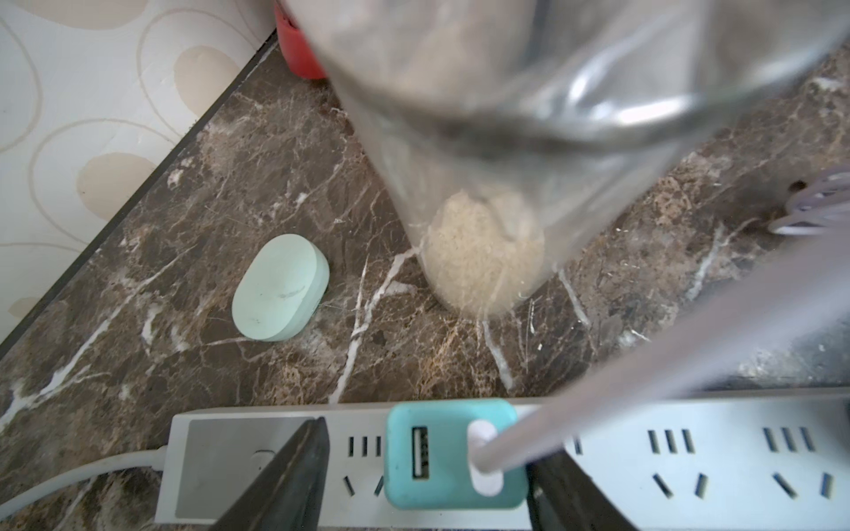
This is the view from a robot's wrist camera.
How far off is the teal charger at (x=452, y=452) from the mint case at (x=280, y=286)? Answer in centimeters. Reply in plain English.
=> Approximately 12.5 cm.
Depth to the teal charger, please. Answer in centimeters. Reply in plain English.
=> That's 8.5 cm.
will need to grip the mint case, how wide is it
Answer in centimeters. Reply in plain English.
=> It's about 4.4 cm across.
